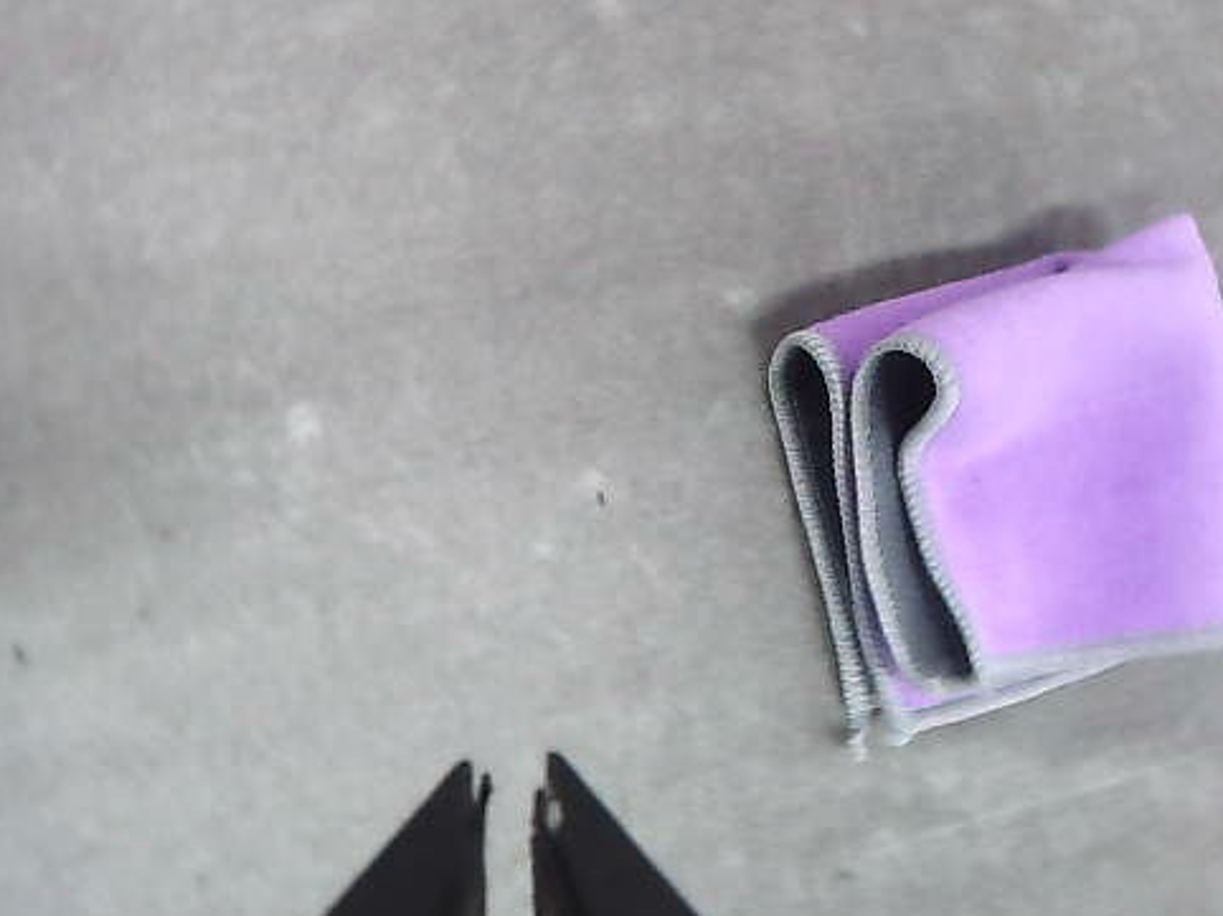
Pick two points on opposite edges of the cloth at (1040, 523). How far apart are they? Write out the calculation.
True span ~ 11.8 cm
Edge pixels: (968, 279), (1085, 676)
Span in the image = sqrt((1085 - 968)**2 + (676 - 279)**2) = 414 px
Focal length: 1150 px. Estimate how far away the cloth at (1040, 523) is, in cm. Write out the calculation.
Distance from the camera = focal length * true span / span in the image = 1150 * 11.8 / 414 = 32.8 cm
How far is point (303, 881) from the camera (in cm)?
28.2
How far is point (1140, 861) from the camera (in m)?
0.34
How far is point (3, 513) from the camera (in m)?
0.27
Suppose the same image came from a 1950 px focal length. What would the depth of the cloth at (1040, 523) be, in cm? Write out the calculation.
Distance from the camera = focal length * true span / span in the image = 1950 * 11.8 / 414 = 55.6 cm
